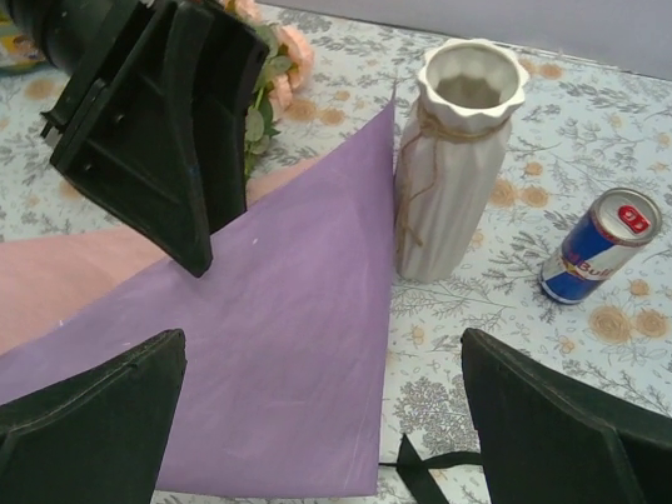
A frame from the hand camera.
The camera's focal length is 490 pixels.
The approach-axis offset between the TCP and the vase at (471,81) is 24.5 cm.
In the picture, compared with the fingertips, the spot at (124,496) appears lower.
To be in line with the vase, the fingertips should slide 10.2 cm right.
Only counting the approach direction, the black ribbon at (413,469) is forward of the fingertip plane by 6.7 cm.
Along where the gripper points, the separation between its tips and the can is 20.0 cm.
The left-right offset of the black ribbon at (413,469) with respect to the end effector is 7.9 cm right.
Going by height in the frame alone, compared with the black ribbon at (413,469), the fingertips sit higher.
